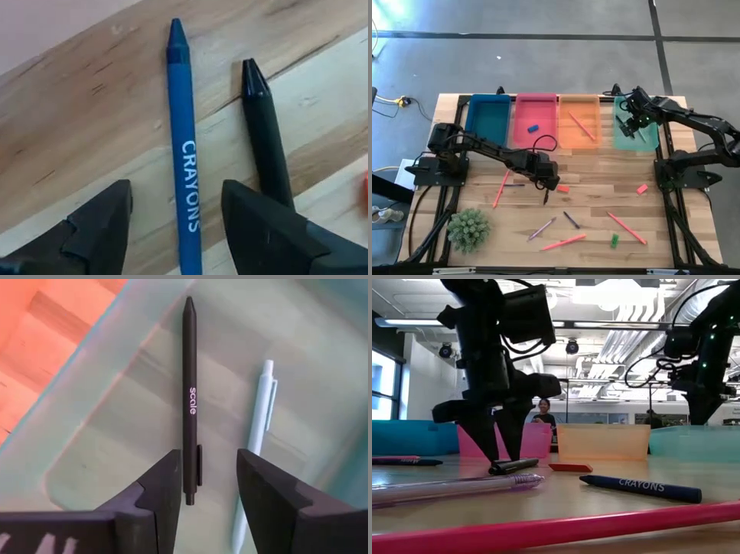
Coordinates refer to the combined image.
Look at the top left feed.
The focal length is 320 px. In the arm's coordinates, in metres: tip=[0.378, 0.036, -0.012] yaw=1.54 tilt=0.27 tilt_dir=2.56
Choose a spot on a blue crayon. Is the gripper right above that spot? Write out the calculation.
Blue crayon: at (180, 158)
Going straight down, the gripper lands at: (180, 196)
Gap right in the picture ~ 0.000 m
Gap up in the picture ~ 0.013 m
Picture right, in the arm's axes = (cos(yaw), sin(yaw)) = (cos(1.54), sin(1.54)) = (0.031, 1.000)
Picture up, in the arm's axes = (-sin(yaw), cos(yaw)) = (-1.000, 0.031)
Move = gap right * picture right + gap up * picture up = 0.000 * (0.031, 1.000) + 0.013 * (-1.000, 0.031) = (-0.013, 0.000) m
Goal = tip + move = (0.378, 0.036) + (-0.013, 0.000) = (0.365, 0.036) m
Length of the move = sqrt((-0.013)**2 + 0.000**2) = 0.013 m
Lined up (within 0.02 m)? 0.013 < 0.02, so yes
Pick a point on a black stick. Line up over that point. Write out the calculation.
Black stick: at (262, 122)
Going straight down, the gripper lands at: (180, 196)
Gap right in the picture ~ 0.027 m
Gap up in the picture ~ 0.025 m
Picture right, in the arm's axes = (cos(yaw), sin(yaw)) = (cos(1.54), sin(1.54)) = (0.031, 1.000)
Picture up, in the arm's axes = (-sin(yaw), cos(yaw)) = (-1.000, 0.031)
Move = gap right * picture right + gap up * picture up = 0.027 * (0.031, 1.000) + 0.025 * (-1.000, 0.031) = (-0.024, 0.028) m
Goal = tip + move = (0.378, 0.036) + (-0.024, 0.028) = (0.354, 0.064) m
Length of the move = sqrt((-0.024)**2 + 0.028**2) = 0.037 m
Already lined up (within 0.02 m)? 0.037 >= 0.02, so no
